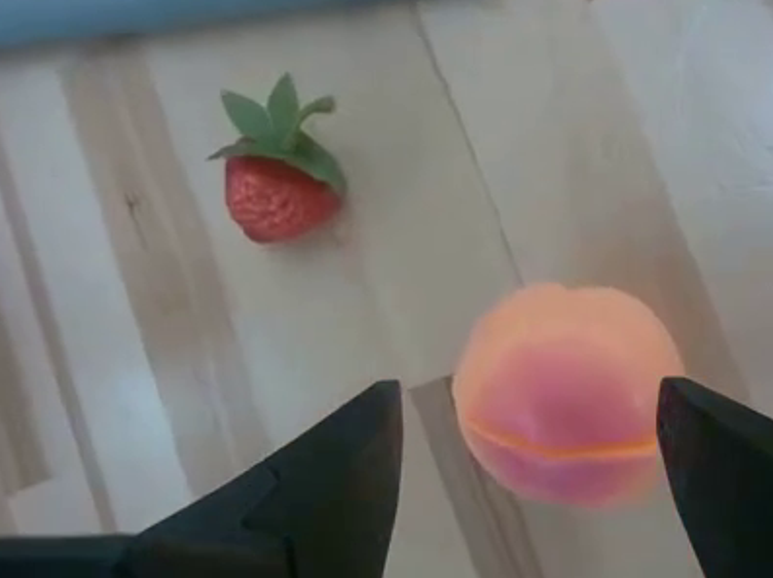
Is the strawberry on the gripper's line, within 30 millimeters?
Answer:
No.
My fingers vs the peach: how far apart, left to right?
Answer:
Right 10 millimeters.
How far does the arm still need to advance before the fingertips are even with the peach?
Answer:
22 millimeters.
